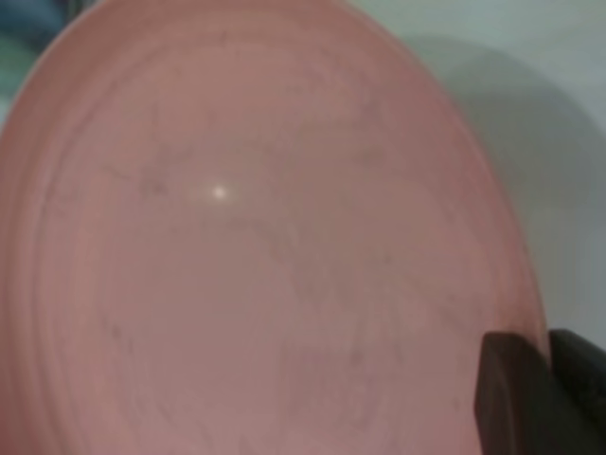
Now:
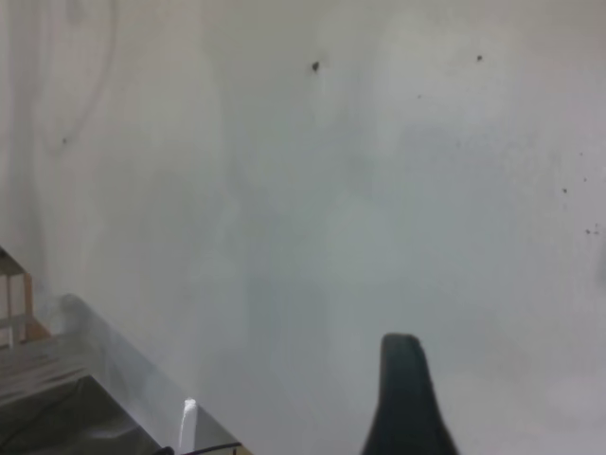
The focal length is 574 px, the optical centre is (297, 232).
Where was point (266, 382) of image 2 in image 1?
out of view
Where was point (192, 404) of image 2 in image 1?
out of view
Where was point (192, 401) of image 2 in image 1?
out of view
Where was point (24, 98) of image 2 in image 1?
out of view
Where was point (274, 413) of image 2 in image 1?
out of view
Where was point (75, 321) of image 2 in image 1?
out of view
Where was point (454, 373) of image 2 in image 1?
out of view
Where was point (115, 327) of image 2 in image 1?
out of view
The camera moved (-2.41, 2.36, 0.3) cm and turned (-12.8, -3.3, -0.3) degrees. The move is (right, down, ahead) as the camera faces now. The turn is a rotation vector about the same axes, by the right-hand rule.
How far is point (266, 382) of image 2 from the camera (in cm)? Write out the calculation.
Match in image 1: out of view, so can't triangulate
Depth ~ 34.1 cm
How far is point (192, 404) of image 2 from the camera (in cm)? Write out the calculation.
Match in image 1: out of view, so can't triangulate
Depth ~ 40.2 cm
